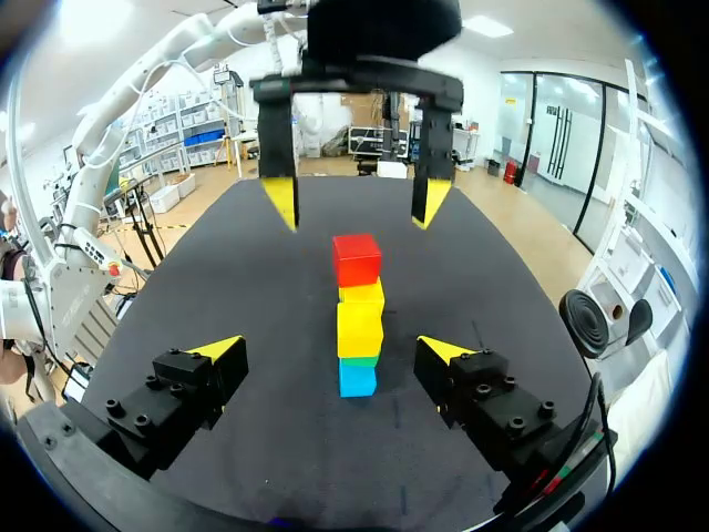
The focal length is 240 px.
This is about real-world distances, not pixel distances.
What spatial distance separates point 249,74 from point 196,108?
3.930 ft

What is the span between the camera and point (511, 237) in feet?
6.165

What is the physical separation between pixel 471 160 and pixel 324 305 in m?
4.669

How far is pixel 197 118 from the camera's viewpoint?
10.802ft

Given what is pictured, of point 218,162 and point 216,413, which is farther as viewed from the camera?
point 218,162

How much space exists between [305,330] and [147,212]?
3053 millimetres

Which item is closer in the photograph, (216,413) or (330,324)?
(216,413)

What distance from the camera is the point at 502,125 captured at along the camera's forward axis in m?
3.292

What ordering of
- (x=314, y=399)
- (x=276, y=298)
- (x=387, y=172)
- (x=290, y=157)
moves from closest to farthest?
(x=290, y=157)
(x=314, y=399)
(x=276, y=298)
(x=387, y=172)

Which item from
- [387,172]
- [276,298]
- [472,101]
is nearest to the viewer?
[276,298]

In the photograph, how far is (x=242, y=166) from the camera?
353.3 cm

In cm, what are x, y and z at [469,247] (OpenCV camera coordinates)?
(23.7, -1.9, 38.1)

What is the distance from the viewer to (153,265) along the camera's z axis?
124.6 cm

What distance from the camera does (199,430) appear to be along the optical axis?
14.4 centimetres

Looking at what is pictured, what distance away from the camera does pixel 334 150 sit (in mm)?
3810

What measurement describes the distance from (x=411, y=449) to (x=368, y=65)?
28.1cm

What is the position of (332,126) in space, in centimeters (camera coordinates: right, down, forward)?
(-11.2, -230.9, 366.6)

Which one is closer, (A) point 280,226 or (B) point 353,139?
(A) point 280,226

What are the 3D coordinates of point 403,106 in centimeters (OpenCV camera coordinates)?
(105.3, -247.1, 314.7)

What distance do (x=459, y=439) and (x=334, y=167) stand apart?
11.546 feet

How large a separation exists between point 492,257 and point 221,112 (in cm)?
464.1

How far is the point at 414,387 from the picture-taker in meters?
0.193

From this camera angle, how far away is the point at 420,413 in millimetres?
170
